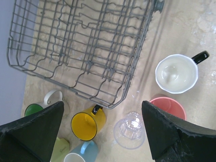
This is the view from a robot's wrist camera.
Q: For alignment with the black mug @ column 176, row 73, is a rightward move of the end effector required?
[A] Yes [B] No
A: A
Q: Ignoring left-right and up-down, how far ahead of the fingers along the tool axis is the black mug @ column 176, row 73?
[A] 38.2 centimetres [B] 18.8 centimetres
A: B
